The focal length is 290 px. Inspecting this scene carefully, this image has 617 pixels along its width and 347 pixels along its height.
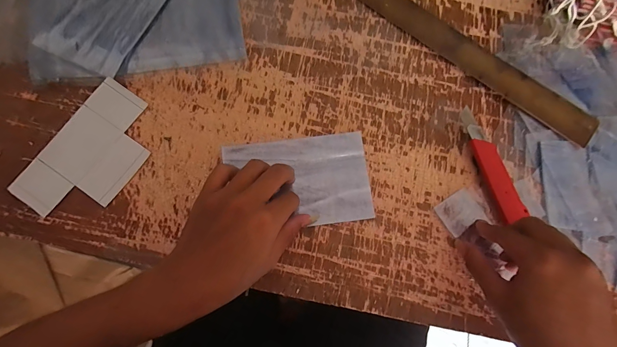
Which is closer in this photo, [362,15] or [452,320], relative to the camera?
[452,320]

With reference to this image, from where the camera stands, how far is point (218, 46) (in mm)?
385

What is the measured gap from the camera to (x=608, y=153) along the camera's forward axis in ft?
1.189

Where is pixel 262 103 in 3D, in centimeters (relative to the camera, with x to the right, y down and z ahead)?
(-5.8, -8.9, 37.4)

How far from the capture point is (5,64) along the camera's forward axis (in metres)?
0.359

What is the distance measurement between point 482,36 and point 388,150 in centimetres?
22.9

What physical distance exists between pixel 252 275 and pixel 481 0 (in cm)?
49.4

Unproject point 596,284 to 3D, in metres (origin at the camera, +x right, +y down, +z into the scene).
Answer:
(0.224, 0.086, 0.229)

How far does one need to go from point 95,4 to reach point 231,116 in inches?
9.21

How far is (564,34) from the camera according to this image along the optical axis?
415 mm

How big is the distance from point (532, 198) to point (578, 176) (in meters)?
0.063

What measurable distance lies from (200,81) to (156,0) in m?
0.132

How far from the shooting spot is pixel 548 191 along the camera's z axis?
0.353 meters

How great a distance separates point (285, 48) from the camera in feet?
1.301

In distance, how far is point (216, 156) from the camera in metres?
0.353

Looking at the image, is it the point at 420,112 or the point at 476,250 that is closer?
the point at 476,250

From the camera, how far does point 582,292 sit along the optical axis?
22.9 cm

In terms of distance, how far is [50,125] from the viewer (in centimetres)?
36.0

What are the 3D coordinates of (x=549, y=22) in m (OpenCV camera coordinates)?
(0.348, -0.218, 0.425)

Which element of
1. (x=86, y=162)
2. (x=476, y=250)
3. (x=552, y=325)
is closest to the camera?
(x=552, y=325)

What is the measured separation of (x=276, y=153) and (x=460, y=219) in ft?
0.751

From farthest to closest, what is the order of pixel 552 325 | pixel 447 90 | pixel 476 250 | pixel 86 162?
pixel 447 90 → pixel 86 162 → pixel 476 250 → pixel 552 325

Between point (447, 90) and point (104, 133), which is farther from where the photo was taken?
point (447, 90)
